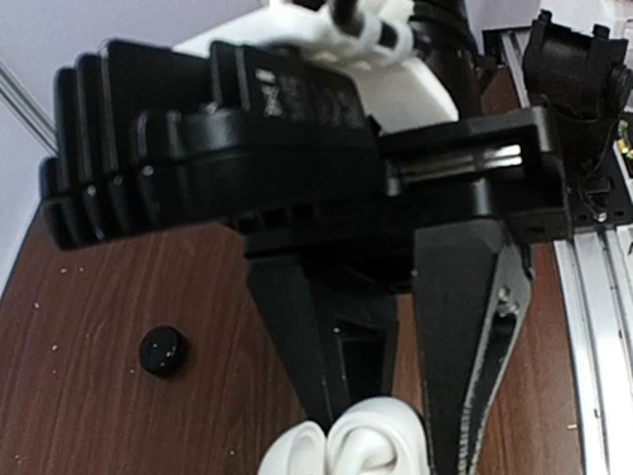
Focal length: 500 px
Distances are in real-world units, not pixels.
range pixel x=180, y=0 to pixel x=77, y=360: 45.3cm.
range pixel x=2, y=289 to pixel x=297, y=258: 70.8cm.
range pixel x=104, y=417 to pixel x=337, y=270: 41.9cm.
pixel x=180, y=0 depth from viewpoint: 58.5cm.
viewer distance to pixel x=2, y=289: 65.6cm.
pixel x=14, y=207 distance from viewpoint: 70.4cm.
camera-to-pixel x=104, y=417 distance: 45.6cm.
